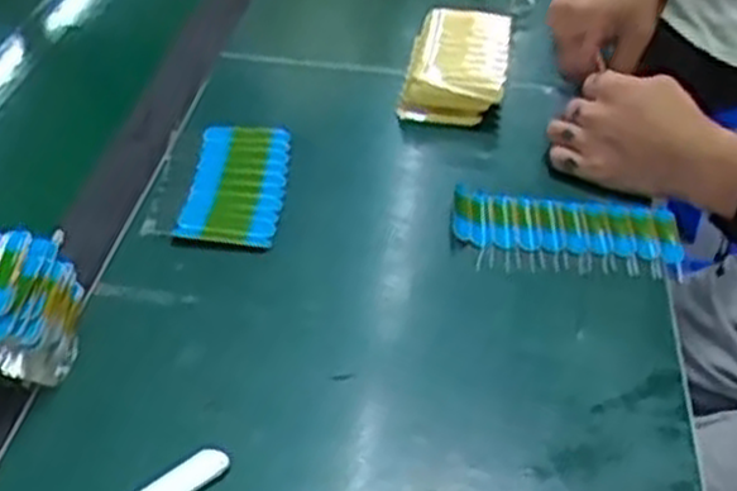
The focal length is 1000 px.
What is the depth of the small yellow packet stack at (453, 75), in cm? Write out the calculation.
Endpoints: (453, 8), (453, 126)
Actual size ~ 9.8 cm
Apparent size = 126 - 8 = 118 px
Depth = focal length * actual size / apparent size = 1000 * 9.8 / 118 = 83.1 cm
